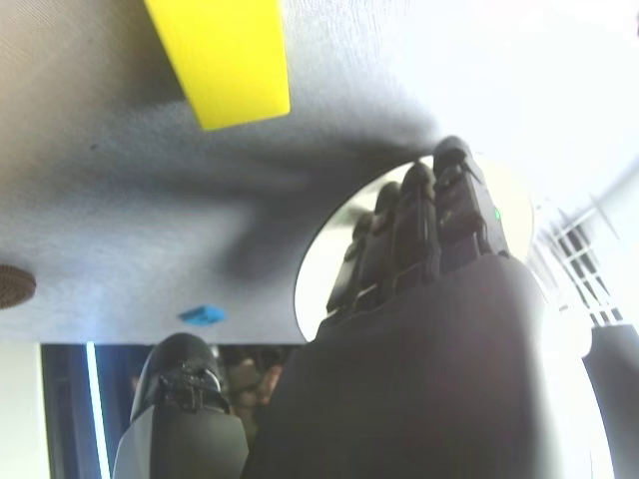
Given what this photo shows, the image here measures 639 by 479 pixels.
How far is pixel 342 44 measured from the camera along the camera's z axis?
0.363 feet

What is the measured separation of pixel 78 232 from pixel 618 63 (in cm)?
29.8

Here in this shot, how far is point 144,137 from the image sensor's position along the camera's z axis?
11.7cm

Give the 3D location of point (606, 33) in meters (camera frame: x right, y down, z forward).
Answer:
(0.127, -0.107, 0.154)

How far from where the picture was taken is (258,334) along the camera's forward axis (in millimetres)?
543

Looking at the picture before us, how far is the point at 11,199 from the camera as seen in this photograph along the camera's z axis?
0.121 m

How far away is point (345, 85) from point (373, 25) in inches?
0.93

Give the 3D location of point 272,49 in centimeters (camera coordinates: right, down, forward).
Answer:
(-1.8, -5.3, 8.4)

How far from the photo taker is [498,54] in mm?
141

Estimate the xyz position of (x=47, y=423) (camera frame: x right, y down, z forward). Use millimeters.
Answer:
(-399, 229, 434)

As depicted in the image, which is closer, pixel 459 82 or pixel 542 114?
pixel 459 82

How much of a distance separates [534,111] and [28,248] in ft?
0.918

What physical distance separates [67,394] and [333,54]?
59.4 cm

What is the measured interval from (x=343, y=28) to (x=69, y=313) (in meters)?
0.256

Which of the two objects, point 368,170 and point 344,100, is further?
point 368,170

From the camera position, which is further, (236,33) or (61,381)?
(61,381)

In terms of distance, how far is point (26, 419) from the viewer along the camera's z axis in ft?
1.375

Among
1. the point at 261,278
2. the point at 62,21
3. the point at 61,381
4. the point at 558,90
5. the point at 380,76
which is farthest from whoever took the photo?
the point at 61,381

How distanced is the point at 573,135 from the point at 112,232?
1.036 ft

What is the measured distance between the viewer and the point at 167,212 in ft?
0.531

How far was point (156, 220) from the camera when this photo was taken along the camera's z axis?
0.165 metres

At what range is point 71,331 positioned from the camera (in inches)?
10.31

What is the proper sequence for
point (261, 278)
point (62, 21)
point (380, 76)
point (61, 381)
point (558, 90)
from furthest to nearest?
point (61, 381)
point (261, 278)
point (558, 90)
point (380, 76)
point (62, 21)
